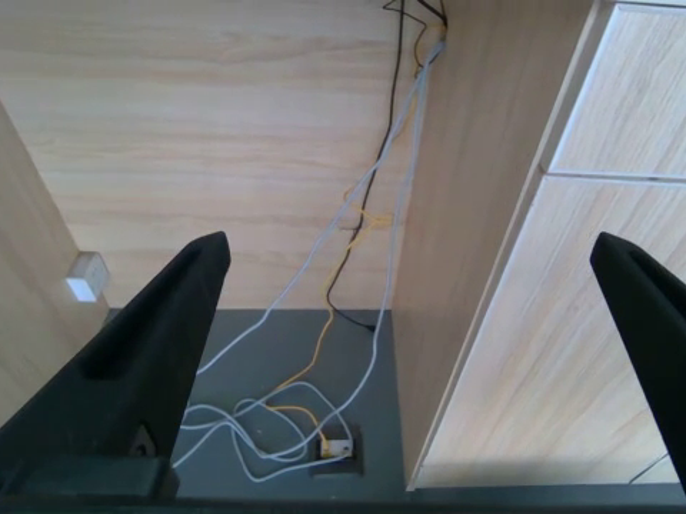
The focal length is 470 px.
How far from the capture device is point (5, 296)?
0.907 metres

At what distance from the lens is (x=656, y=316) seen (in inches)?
3.68

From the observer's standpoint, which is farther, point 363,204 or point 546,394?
point 363,204

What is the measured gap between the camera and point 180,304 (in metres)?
0.100

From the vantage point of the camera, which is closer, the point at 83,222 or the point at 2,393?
the point at 2,393

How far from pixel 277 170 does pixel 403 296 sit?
1.228 ft

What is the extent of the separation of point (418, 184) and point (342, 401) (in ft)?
1.705

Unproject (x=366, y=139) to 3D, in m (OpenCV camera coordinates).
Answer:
(0.047, -0.216, 0.912)

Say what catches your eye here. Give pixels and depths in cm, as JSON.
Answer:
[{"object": "cabinet doors", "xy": [666, 214], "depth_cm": 39.4}]

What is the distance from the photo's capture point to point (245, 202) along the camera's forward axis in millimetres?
1029

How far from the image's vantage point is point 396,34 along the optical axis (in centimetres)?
78.3

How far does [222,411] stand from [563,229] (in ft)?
2.942

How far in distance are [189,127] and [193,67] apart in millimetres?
115

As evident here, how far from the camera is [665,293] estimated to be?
3.75 inches

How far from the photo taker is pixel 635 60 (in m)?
0.304

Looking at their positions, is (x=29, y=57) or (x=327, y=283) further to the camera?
(x=327, y=283)

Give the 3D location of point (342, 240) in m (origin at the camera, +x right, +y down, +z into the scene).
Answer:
(0.002, -0.032, 1.093)

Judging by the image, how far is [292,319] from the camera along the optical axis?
1.240 meters
